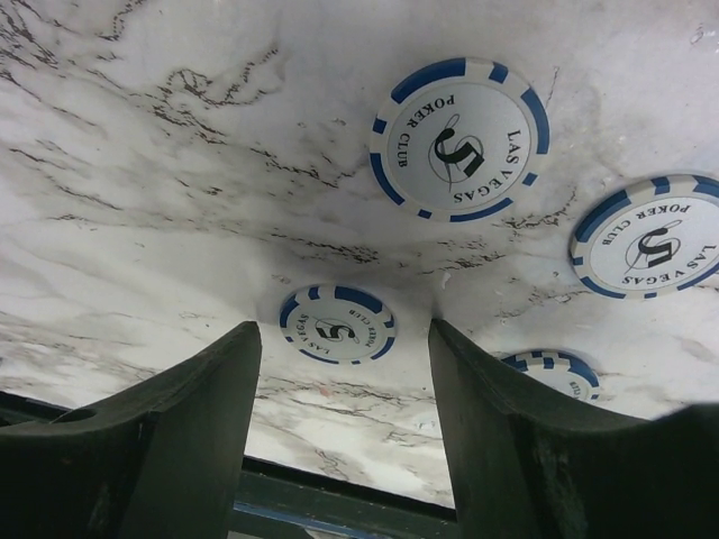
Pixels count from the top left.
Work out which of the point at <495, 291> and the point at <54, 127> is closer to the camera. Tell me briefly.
Closer: the point at <54, 127>

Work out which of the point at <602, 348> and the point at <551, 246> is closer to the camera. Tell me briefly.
Closer: the point at <551, 246>

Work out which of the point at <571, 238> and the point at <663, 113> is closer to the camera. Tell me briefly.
Closer: the point at <663, 113>

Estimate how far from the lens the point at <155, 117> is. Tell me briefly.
About 10.6 centimetres from the camera.

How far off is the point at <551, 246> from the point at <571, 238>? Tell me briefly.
About 0.5 centimetres apart.

